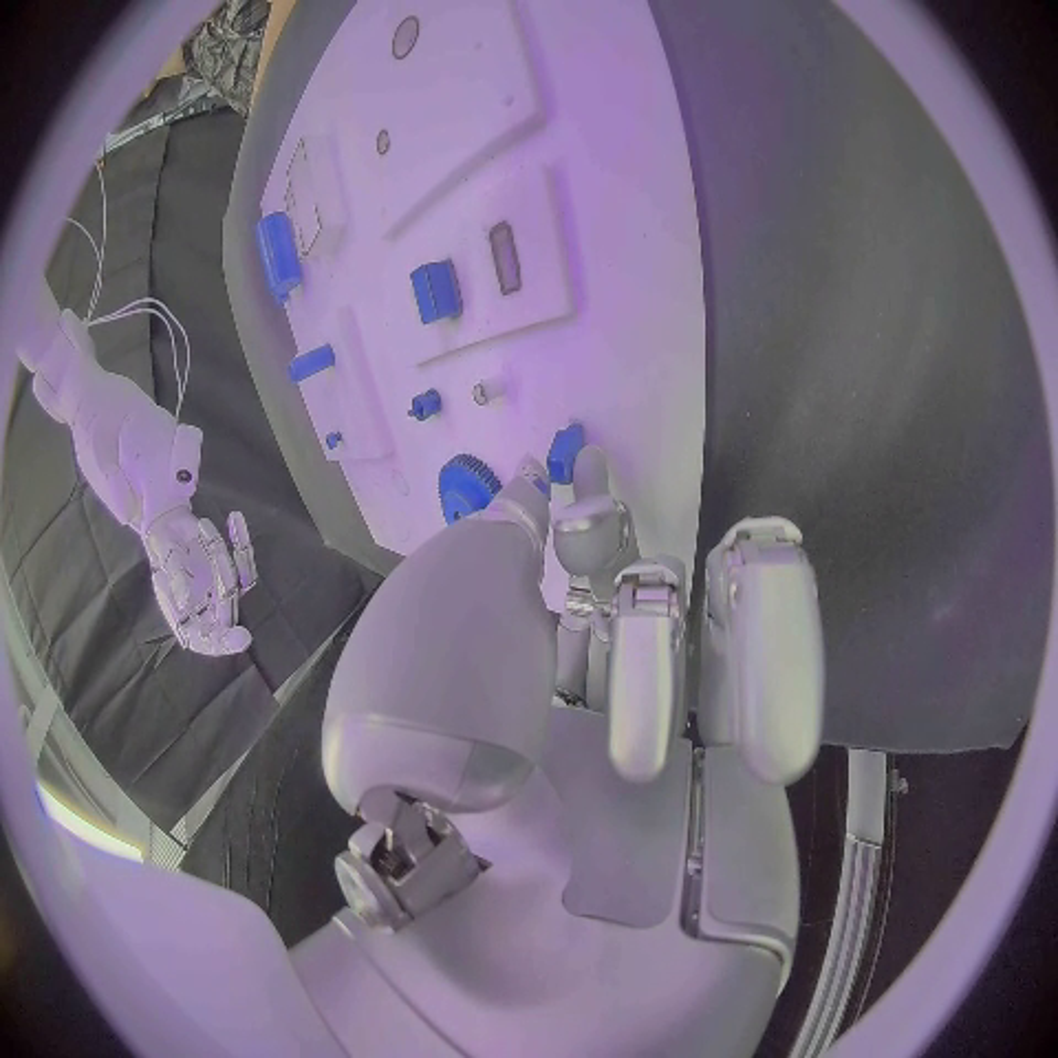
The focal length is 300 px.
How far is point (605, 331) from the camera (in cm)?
11.1
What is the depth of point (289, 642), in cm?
91.8
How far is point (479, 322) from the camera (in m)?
0.131
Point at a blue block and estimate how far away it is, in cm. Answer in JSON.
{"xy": [435, 285], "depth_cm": 11.6}
